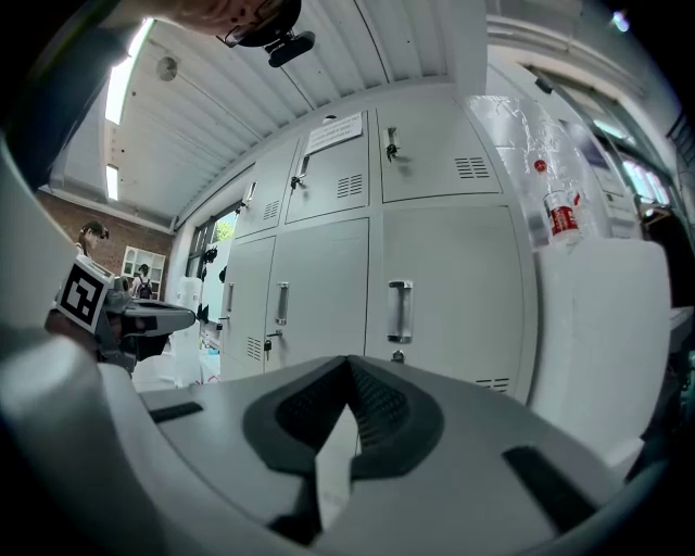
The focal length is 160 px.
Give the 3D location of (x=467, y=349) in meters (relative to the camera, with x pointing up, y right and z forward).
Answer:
(-0.128, 0.205, 0.228)

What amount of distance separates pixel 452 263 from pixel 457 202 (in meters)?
0.128

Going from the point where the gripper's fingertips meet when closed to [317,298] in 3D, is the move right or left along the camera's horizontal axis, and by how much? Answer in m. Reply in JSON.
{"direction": "left", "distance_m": 0.061}

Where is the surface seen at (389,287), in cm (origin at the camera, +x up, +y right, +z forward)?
(-2.5, 8.0, 30.5)

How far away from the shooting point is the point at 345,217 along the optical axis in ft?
1.229

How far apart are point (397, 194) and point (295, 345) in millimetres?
421

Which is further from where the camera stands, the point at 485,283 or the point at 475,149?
the point at 475,149

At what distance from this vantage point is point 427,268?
0.282 metres

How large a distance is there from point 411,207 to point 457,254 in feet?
0.436

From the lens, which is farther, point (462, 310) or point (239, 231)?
point (239, 231)

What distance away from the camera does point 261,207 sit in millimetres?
540

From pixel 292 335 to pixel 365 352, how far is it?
185 millimetres

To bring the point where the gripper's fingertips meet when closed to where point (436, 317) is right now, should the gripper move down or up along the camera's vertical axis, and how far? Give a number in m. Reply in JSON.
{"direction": "down", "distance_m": 0.023}

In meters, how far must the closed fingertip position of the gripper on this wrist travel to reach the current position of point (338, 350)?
0.239

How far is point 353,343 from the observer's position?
12.28 inches

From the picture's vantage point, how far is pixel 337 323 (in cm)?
33.5

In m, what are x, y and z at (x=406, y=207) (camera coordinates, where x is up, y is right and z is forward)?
(0.139, 0.124, 0.317)

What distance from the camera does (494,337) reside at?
21.2 centimetres

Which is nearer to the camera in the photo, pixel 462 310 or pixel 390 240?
pixel 462 310

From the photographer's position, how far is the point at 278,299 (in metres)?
0.414

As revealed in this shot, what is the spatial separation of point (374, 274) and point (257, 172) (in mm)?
728

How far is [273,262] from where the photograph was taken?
45.1 centimetres

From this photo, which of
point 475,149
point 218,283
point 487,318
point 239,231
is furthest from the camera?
point 218,283

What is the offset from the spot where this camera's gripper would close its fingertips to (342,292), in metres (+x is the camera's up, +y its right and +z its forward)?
(0.014, -0.003, 0.236)

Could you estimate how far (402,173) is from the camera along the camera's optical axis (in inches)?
13.16

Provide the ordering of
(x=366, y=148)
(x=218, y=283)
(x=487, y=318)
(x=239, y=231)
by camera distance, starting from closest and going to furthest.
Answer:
(x=487, y=318) < (x=366, y=148) < (x=239, y=231) < (x=218, y=283)

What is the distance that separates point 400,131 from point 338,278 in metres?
0.435
